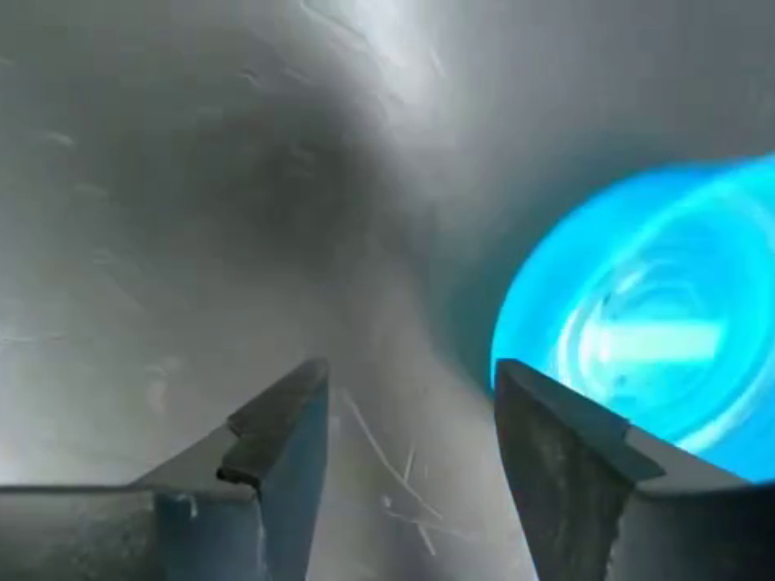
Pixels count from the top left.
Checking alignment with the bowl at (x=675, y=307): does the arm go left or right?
right
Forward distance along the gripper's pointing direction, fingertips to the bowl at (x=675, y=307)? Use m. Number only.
0.029
